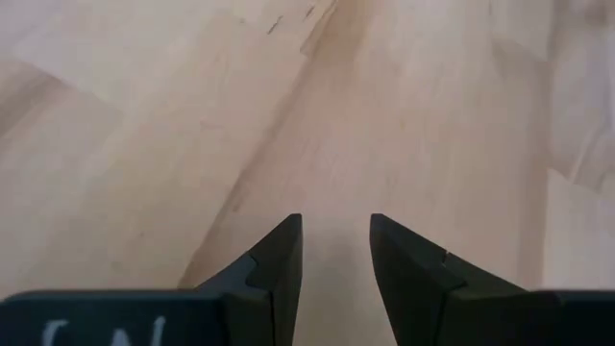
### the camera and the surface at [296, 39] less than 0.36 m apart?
yes

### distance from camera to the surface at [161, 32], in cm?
It's about 13.0 cm away.

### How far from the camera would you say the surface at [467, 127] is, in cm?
I'd say 15.9 cm.

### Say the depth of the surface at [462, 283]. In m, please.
0.060 m from the camera.

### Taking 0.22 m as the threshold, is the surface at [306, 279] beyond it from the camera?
no

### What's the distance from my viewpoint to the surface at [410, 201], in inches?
Around 5.3 in.

